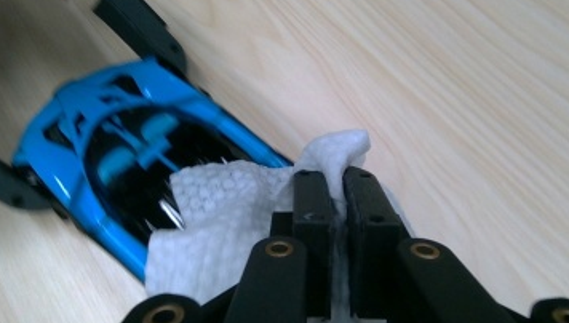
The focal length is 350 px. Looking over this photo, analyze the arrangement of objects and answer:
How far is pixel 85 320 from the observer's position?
0.120m

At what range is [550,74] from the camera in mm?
180

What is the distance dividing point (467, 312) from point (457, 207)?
0.106 meters

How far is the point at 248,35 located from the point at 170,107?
2.75 inches

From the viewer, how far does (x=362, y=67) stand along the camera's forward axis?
17.5 centimetres

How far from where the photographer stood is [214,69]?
6.66 inches

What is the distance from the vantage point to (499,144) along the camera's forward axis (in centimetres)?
15.9

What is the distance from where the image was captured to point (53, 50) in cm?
16.9

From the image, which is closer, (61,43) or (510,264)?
(510,264)

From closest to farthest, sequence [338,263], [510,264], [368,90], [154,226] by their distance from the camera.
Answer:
1. [338,263]
2. [154,226]
3. [510,264]
4. [368,90]

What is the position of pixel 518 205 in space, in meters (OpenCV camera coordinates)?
(0.102, 0.019, 0.146)

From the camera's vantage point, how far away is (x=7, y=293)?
0.403 ft

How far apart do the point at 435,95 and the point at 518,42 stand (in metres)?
0.067

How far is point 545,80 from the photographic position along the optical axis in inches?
7.00

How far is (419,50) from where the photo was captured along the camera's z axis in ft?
0.597

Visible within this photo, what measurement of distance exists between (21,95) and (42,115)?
37mm

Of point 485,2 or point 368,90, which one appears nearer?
point 368,90

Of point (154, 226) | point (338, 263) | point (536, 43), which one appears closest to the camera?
point (338, 263)

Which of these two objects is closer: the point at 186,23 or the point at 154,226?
the point at 154,226

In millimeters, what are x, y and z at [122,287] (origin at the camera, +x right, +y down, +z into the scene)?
(-58, 45, 125)

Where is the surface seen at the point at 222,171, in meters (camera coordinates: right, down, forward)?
(-0.018, 0.003, 0.102)

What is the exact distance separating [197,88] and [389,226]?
9.7cm

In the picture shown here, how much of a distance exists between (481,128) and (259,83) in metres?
0.108
